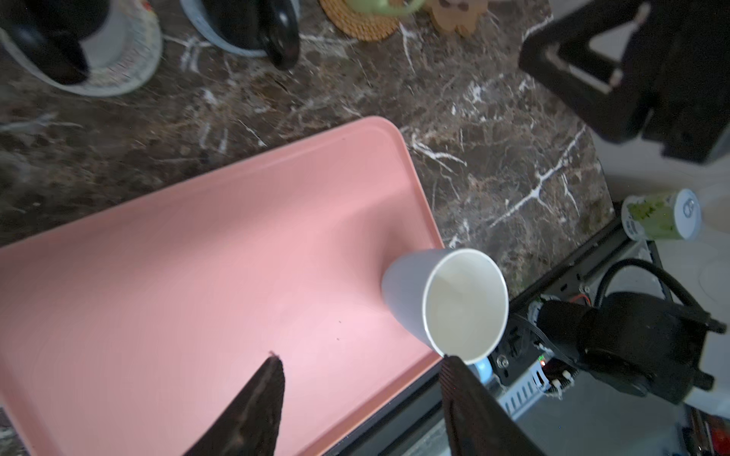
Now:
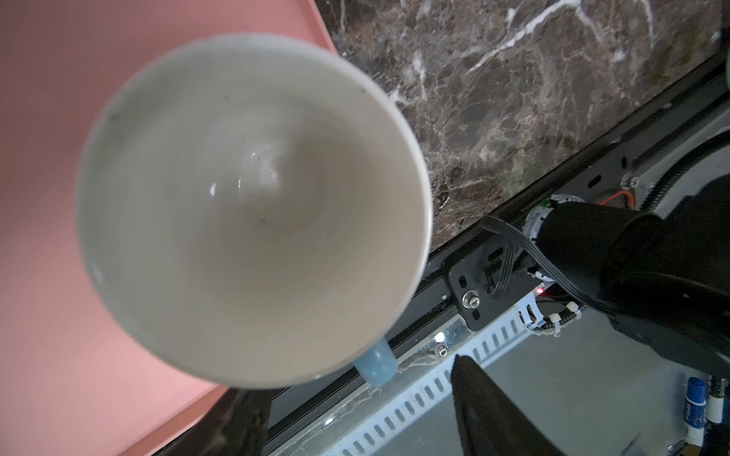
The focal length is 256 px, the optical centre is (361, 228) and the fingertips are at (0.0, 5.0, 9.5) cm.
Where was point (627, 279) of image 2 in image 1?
[587, 349]
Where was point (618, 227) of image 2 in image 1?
[579, 316]
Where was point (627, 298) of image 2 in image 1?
[590, 360]
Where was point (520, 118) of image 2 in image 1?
[517, 250]
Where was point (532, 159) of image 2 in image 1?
[526, 273]
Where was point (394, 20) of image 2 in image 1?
[455, 205]
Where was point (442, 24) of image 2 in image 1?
[476, 206]
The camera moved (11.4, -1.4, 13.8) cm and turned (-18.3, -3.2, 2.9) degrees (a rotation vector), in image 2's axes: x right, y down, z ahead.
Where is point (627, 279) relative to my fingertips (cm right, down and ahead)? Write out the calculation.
Match in image 1: (587, 349)
Lens distortion: small, but non-square pixels can throw off triangulation
Depth by eye ≈ 15.3 cm
Right of the camera ≈ 16.0 cm
Down from the camera ≈ 2.8 cm
From the fingertips = (right, down, depth) - fingertips = (16.0, 2.8, 15.3) - (0.0, 5.0, 9.5) = (16.0, -2.2, 5.8) cm
Between the fingers? no
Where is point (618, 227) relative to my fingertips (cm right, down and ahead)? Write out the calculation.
Match in image 1: (579, 316)
Lens distortion: small, but non-square pixels can throw off triangulation
Depth by eye ≈ 16.4 cm
Right of the camera = (x - centre x) · depth / focal length = (618 - 361) · 16.4 / 256 = 16.5 cm
Down from the camera = (y - centre y) · depth / focal length = (227 - 228) · 16.4 / 256 = -0.1 cm
From the fingertips = (right, down, depth) - fingertips = (16.5, -0.1, 16.4) - (0.0, 5.0, 9.5) = (16.5, -5.1, 6.9) cm
Between the fingers? no
